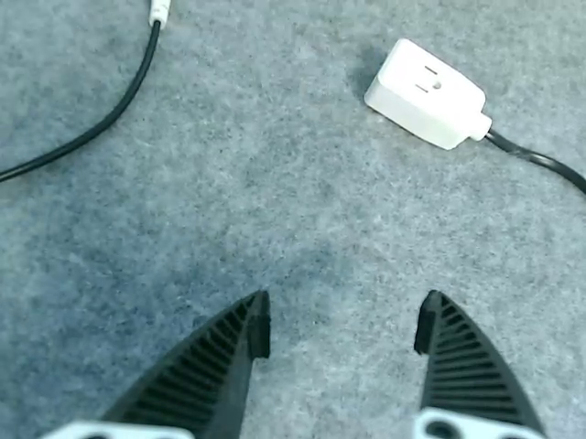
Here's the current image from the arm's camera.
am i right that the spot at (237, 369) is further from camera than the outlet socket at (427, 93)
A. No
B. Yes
A. No
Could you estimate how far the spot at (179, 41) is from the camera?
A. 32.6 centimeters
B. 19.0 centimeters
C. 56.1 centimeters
B. 19.0 centimeters
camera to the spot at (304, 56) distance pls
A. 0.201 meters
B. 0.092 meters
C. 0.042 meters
A. 0.201 meters
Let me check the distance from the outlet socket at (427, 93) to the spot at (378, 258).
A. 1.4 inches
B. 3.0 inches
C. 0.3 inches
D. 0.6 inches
B. 3.0 inches
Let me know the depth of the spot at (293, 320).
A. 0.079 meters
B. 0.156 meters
B. 0.156 meters
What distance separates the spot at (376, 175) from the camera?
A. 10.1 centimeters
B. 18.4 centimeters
B. 18.4 centimeters
